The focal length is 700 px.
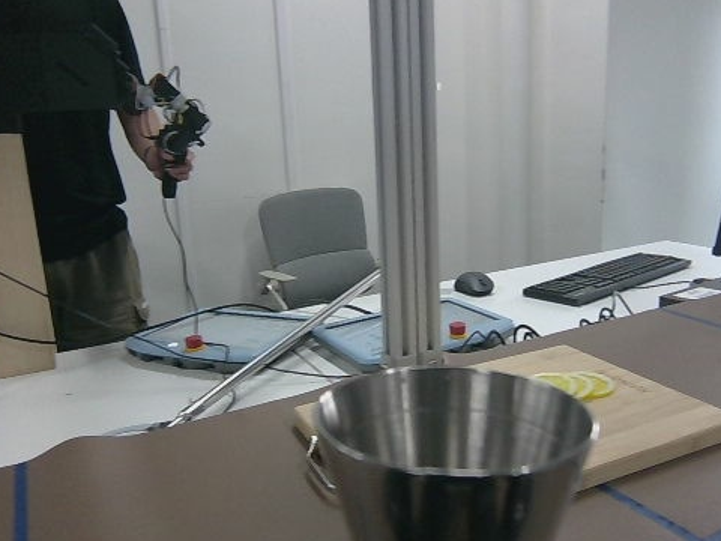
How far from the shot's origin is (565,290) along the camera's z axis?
1407 mm

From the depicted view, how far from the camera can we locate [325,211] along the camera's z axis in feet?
8.628

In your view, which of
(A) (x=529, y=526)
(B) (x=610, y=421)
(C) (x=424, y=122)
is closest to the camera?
(A) (x=529, y=526)

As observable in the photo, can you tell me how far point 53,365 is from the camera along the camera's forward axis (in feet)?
3.976

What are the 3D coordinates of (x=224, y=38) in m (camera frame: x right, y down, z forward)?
(-0.482, -0.825, 2.527)

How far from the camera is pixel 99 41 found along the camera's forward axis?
3.813ft

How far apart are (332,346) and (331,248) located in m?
1.524

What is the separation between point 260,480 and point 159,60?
2154 millimetres

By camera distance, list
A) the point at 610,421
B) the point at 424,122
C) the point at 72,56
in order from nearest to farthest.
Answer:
the point at 610,421 < the point at 424,122 < the point at 72,56

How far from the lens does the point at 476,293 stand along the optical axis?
4.869 feet

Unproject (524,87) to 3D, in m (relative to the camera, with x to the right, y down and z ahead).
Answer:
(0.646, -0.716, 2.734)

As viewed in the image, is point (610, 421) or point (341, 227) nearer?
point (610, 421)

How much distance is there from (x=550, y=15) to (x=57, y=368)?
2168 millimetres

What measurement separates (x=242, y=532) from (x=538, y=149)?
2488mm

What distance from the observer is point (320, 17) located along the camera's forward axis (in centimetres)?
266.7

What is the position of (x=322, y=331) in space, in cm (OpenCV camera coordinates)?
(-6.6, 10.5, 120.5)

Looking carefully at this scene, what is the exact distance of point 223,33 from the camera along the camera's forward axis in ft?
8.277

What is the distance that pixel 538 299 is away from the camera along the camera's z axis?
142.4 centimetres

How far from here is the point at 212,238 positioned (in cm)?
263.2

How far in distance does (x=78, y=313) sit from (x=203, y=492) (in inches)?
42.75

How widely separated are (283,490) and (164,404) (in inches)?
20.16

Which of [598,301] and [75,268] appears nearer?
[598,301]

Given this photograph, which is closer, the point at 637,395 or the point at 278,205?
the point at 637,395
